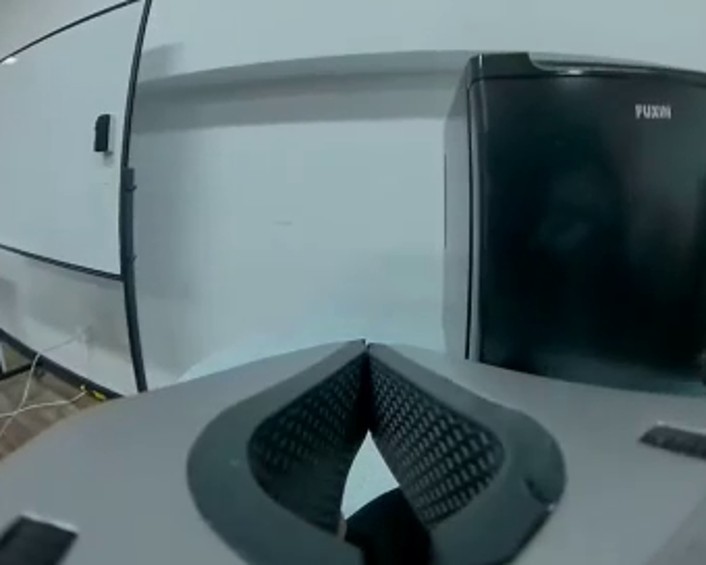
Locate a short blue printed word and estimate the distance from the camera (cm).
I can't spot any short blue printed word.
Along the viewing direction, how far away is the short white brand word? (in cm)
21.2 centimeters
